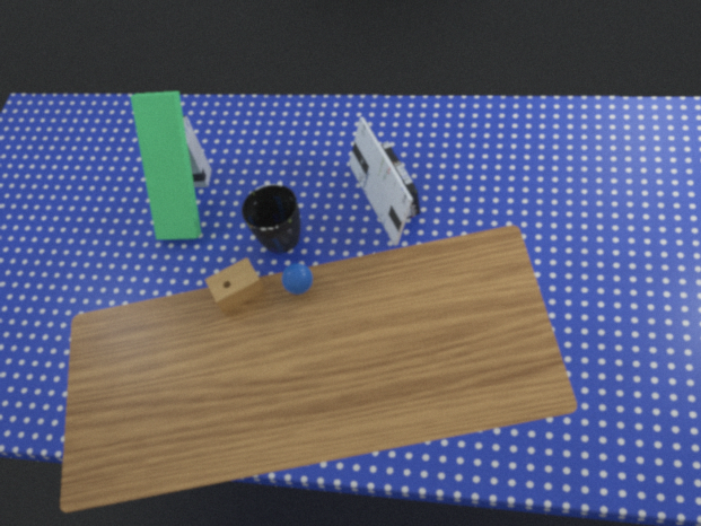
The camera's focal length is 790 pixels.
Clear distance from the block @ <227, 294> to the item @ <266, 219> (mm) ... 29
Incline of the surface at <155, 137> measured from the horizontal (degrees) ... 54
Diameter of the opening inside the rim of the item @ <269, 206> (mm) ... 76
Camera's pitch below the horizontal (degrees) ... 56
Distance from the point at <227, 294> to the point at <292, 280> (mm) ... 93
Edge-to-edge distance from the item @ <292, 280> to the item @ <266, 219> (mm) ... 37
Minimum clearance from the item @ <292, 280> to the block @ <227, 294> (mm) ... 29
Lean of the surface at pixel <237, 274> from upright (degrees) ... 90
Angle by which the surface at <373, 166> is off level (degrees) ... 69
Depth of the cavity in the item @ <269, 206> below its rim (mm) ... 72
